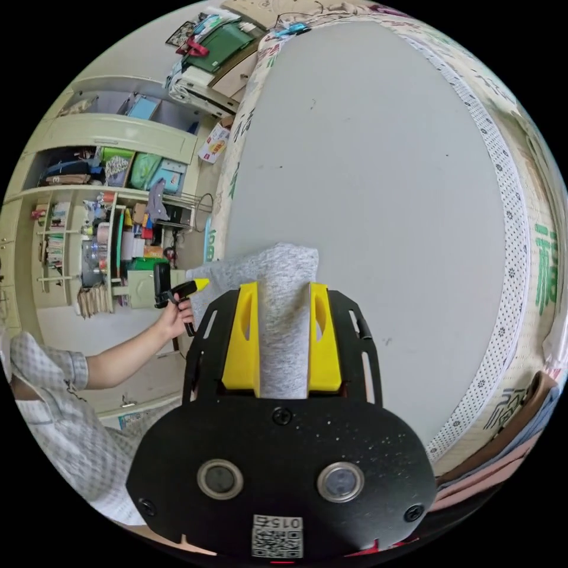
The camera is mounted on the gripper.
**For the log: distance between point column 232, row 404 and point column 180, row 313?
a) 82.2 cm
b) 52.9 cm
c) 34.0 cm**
c)

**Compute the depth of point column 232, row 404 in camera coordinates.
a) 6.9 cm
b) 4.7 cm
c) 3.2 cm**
b)

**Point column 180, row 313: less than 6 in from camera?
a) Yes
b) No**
b)

